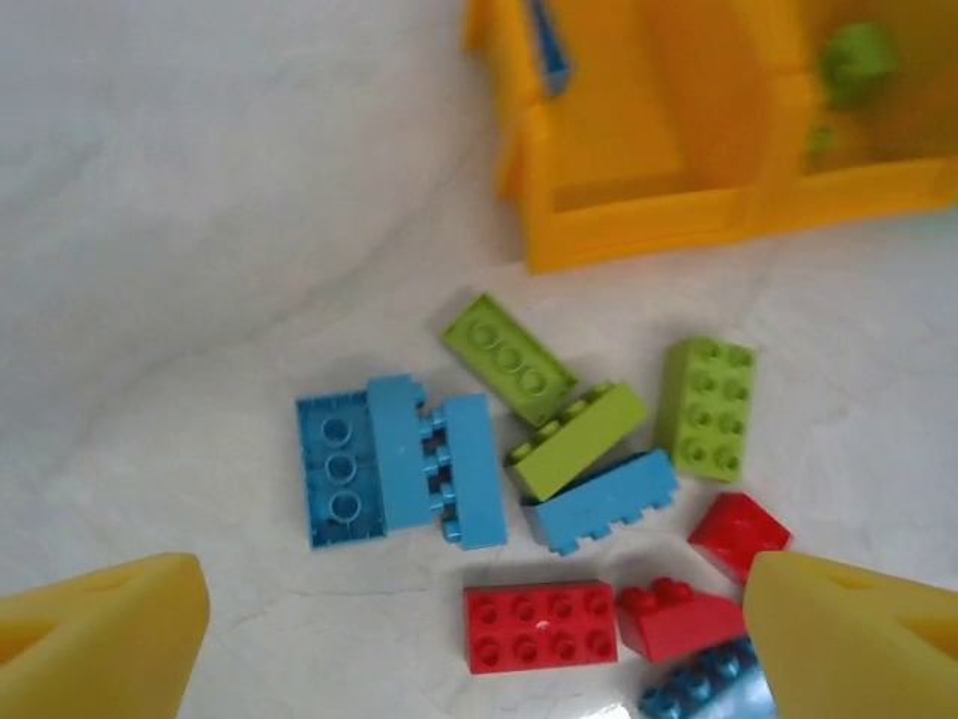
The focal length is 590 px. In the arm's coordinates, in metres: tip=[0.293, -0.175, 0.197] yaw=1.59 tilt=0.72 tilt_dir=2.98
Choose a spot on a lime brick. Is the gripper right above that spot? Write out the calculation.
Lime brick: at (858, 60)
Spot straight below the gripper: (413, 539)
Error right in the picture ≈ 0.237 m
Error up in the picture ≈ 0.247 m
Picture right, in the arm's axes = (cos(yaw), sin(yaw)) = (cos(1.59), sin(1.59)) = (-0.019, 1.000)
Picture up, in the arm's axes = (-sin(yaw), cos(yaw)) = (-1.000, -0.019)
Move = error right × picture right + error up × picture up = 0.237 × (-0.019, 1.000) + 0.247 × (-1.000, -0.019) = (-0.252, 0.232) m
New position = tip + move = (0.293, -0.175) + (-0.252, 0.232) = (0.041, 0.057) m
Length of the move = √((-0.252)² + 0.232²) = 0.343 m
Lined up (within 0.02 m)? 0.343 ≥ 0.02, so no
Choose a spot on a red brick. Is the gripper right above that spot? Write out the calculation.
Red brick: at (539, 626)
Spot straight below the gripper: (413, 539)
Error right in the picture ≈ 0.052 m
Error up in the picture ≈ -0.036 m
Picture right, in the arm's axes = (cos(yaw), sin(yaw)) = (cos(1.59), sin(1.59)) = (-0.019, 1.000)
Picture up, in the arm's axes = (-sin(yaw), cos(yaw)) = (-1.000, -0.019)
Move = error right × picture right + error up × picture up = 0.052 × (-0.019, 1.000) + (-0.036) × (-1.000, -0.019) = (0.035, 0.053) m
New position = tip + move = (0.293, -0.175) + (0.035, 0.053) = (0.328, -0.122) m
Length of the move = √(0.035² + 0.053²) = 0.064 m
Lined up (within 0.02 m)? 0.064 ≥ 0.02, so no
